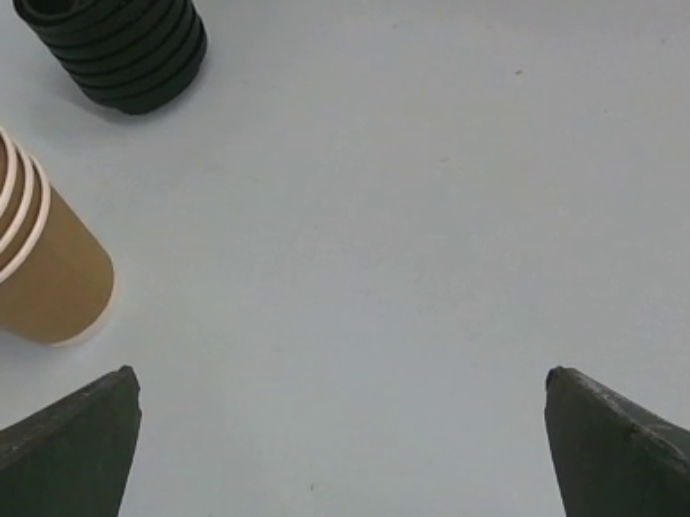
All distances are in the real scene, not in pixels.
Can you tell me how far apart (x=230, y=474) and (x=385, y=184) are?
0.176 m

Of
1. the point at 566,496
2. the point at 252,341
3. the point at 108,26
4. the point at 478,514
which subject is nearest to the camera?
the point at 566,496

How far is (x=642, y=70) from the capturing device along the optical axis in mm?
392

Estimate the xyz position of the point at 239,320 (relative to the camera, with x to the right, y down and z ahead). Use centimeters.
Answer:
(-5.6, 3.3, 37.5)

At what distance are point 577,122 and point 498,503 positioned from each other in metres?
0.208

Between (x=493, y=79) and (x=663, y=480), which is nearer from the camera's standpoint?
(x=663, y=480)

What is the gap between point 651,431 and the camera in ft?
0.345

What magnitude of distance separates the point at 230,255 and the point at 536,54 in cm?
21.0

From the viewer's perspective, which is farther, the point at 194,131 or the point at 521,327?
the point at 194,131

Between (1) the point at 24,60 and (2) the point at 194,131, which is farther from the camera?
(1) the point at 24,60

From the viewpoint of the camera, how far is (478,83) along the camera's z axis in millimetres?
413

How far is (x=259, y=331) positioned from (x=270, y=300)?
1.8cm

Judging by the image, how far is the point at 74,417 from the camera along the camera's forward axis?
0.116 meters

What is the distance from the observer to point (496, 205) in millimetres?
373

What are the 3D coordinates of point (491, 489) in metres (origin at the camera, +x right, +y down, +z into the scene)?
(0.065, 0.103, 0.306)

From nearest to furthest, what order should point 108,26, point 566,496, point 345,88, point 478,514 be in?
point 566,496 → point 478,514 → point 108,26 → point 345,88

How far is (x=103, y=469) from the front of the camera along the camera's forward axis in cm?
12.7

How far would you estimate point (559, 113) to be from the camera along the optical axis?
15.38 inches

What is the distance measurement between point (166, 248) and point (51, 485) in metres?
0.311

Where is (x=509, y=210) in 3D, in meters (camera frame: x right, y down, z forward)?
(0.086, -0.024, 0.369)

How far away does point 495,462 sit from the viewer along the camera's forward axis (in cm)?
31.1

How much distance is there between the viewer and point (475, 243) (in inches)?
14.38

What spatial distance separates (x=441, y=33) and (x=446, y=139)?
0.079 m
